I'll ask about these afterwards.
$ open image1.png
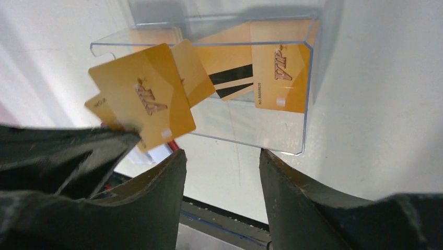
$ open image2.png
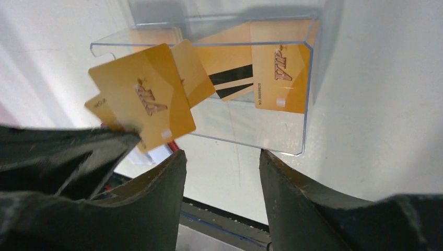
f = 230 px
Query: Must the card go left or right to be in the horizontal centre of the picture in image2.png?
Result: right
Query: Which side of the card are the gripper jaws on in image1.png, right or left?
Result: right
